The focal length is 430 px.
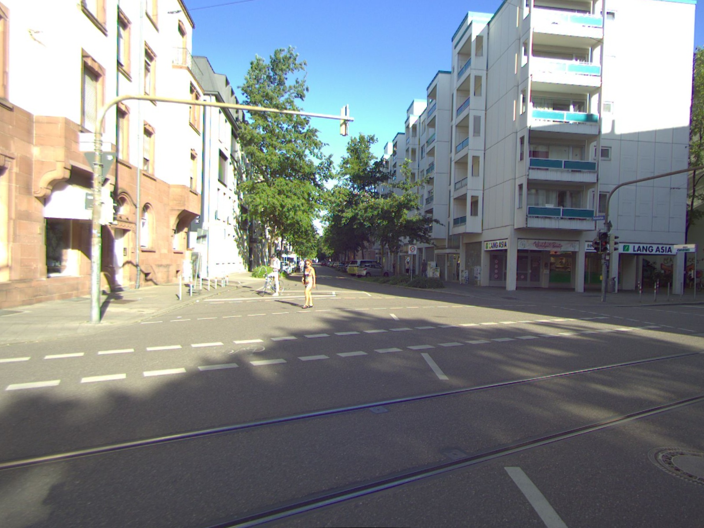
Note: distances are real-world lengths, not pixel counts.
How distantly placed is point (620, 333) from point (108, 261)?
57.5ft

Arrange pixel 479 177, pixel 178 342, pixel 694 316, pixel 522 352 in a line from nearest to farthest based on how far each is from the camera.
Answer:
pixel 522 352
pixel 178 342
pixel 694 316
pixel 479 177

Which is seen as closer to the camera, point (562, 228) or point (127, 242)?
point (127, 242)

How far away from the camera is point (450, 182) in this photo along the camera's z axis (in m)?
34.2

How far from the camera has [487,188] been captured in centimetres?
2995

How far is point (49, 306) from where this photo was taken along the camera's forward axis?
1180 cm

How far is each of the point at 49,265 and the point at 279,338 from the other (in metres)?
11.5

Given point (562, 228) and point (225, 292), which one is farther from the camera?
point (562, 228)

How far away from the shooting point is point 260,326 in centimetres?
935

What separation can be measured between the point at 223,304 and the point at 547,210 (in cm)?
1990

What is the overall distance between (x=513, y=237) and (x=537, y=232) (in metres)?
1.66

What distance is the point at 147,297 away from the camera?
50.2 feet

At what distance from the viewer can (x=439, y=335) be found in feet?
28.2

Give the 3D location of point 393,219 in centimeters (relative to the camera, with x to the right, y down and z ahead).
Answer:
(328, -340, 3433)

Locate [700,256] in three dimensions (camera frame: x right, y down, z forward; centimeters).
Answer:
(3229, -70, 3906)

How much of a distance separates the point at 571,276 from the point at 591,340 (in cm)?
2589

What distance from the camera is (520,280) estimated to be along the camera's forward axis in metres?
31.4

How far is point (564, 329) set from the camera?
966cm

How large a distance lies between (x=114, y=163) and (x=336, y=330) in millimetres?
13876

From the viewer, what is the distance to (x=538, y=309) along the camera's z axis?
14141mm

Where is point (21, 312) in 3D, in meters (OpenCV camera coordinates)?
(-7.94, 1.12, 10.69)

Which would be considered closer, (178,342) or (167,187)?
(178,342)

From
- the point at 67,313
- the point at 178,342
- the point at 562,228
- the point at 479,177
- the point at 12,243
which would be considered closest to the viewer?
the point at 178,342
